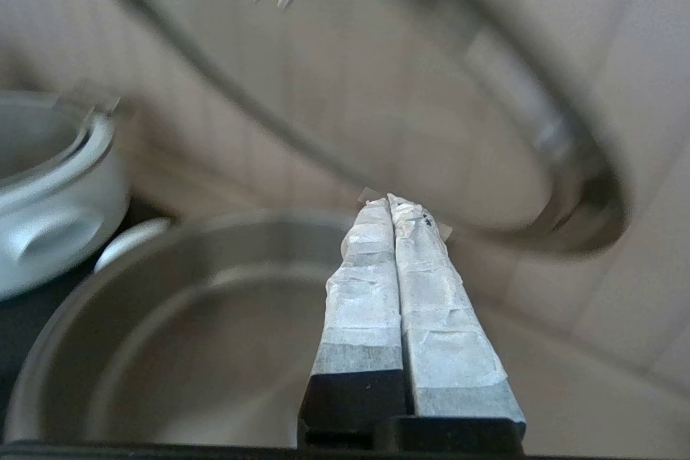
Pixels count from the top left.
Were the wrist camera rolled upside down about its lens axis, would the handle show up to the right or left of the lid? right
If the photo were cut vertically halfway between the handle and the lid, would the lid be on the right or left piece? right
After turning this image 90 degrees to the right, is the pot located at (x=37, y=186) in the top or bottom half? top
